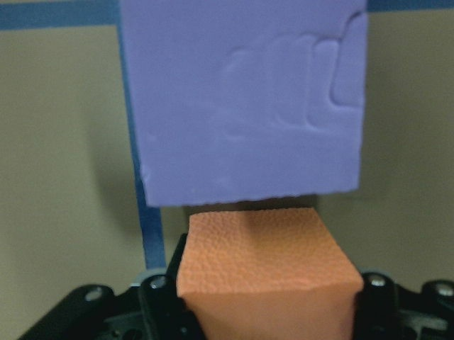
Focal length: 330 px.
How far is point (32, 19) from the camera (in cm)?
13.3
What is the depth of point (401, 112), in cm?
14.8
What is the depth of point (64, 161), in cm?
14.8
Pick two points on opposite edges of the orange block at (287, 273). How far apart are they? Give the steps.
Real size ≈ 5.9 cm
Edge pixels: (177, 273), (359, 273)
Apparent size = 359 - 177 = 182 px
